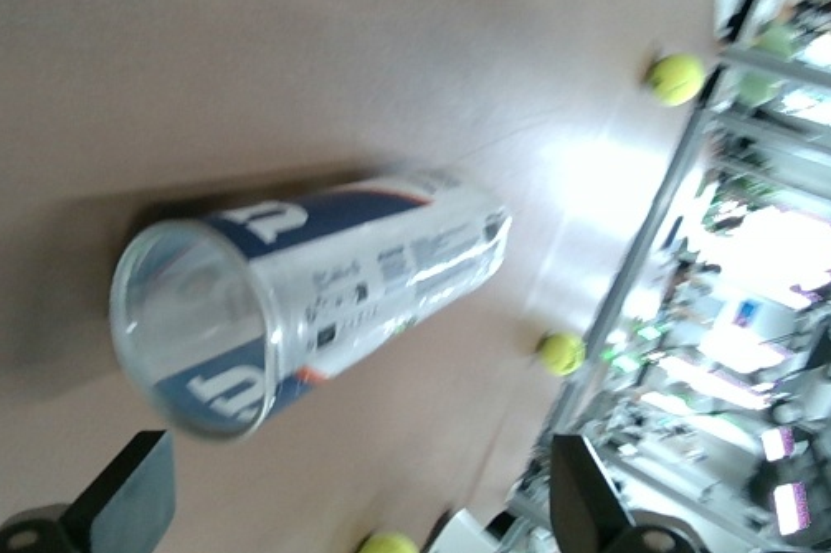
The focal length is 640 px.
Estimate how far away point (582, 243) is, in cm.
101.1
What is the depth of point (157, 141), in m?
0.216
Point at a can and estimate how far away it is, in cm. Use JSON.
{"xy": [240, 307], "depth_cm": 22.3}
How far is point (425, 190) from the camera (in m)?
0.315
